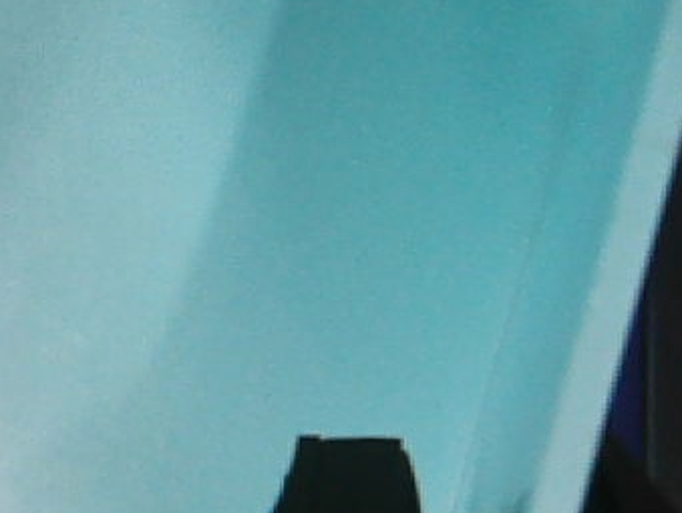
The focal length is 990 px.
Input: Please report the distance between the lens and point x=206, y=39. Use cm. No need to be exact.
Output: 21 cm
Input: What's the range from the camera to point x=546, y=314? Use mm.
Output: 146 mm
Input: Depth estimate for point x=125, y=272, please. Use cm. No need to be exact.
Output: 20 cm
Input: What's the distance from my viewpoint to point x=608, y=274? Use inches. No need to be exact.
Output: 4 in
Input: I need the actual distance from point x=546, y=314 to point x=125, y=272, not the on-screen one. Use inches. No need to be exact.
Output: 4 in
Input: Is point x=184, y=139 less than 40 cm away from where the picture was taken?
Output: yes
